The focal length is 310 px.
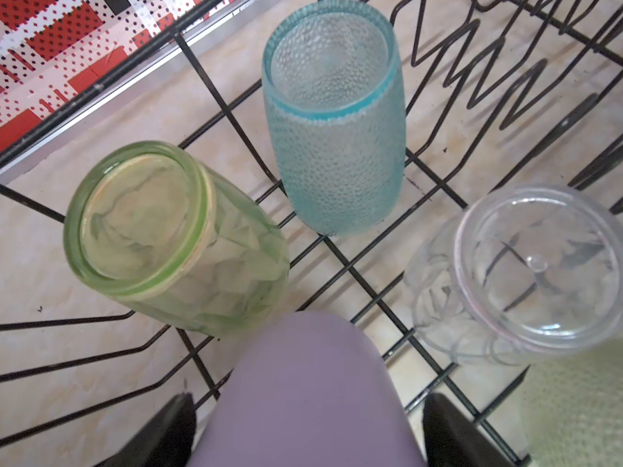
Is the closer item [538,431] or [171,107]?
[538,431]

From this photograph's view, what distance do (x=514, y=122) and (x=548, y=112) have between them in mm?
23

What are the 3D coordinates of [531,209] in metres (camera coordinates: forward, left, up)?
(0.112, -0.079, 0.008)

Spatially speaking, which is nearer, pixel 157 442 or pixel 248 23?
pixel 157 442

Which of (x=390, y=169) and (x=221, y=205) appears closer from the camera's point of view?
(x=221, y=205)

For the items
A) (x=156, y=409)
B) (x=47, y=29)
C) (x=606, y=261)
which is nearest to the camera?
(x=606, y=261)

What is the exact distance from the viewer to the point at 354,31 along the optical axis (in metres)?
0.121

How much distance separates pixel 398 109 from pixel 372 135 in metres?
0.016

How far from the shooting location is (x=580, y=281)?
0.342ft

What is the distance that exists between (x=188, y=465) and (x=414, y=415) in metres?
0.155

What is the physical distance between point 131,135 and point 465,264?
0.985ft

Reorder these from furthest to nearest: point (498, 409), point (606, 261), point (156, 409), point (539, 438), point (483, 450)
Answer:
point (156, 409)
point (498, 409)
point (539, 438)
point (606, 261)
point (483, 450)

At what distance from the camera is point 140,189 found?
0.407ft

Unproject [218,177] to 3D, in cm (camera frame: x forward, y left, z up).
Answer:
(13.8, 4.2, 2.3)

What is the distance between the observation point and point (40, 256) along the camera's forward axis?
260 mm

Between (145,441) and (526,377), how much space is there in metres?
0.180

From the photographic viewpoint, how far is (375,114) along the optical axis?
0.119 m

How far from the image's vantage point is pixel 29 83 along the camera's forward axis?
310mm

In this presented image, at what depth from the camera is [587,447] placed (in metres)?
0.116

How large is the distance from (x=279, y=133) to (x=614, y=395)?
0.156 m

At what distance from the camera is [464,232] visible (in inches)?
4.44

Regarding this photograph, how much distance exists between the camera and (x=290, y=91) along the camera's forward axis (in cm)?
11.9

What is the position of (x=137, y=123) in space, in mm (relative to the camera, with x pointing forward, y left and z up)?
(290, 165, 97)
